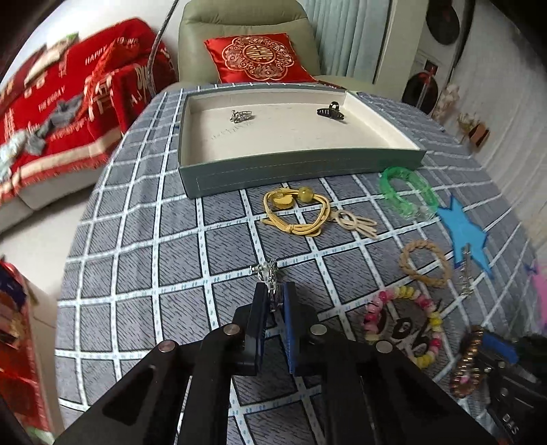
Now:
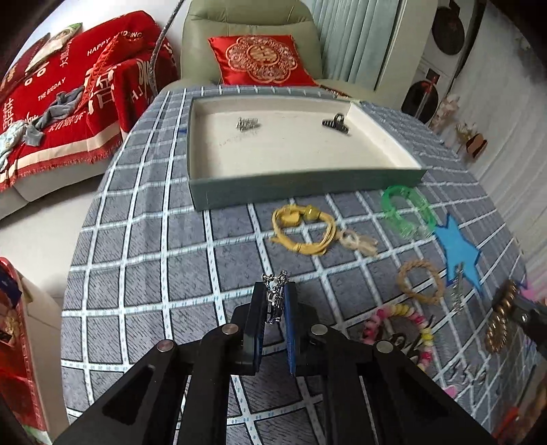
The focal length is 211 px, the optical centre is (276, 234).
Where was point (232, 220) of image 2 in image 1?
[224, 205]
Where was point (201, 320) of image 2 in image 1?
[190, 305]
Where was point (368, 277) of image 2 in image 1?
[367, 258]
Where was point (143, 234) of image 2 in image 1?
[136, 223]
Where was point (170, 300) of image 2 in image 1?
[160, 285]
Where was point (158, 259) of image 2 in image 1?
[150, 246]
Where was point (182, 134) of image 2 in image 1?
[178, 129]
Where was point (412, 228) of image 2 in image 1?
[413, 208]
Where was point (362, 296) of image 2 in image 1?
[362, 278]
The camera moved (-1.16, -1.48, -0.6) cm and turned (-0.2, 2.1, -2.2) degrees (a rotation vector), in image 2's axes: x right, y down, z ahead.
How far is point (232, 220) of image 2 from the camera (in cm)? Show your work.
In image 1: (224, 205)
Lens distortion: small
Without the rotation = (224, 205) rotated by (0.2, -2.1, 2.2) degrees = (217, 202)
Parallax in y = 202 − 220 = -18 px
Pixels from centre = 202 − 234 = -32 px
Depth = (focal length × move down − pixels from centre × move ahead) / parallax = (211 × (-1.48) − (-32) × (-0.6)) / (-18) = (-312.28 − 19.2) / (-18) = -331.48 / (-18) = 18.4 cm
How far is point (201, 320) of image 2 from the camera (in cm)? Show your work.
In image 1: (190, 305)
Lens distortion: too large to triangulate
Estimated depth ≈ 12.6 cm
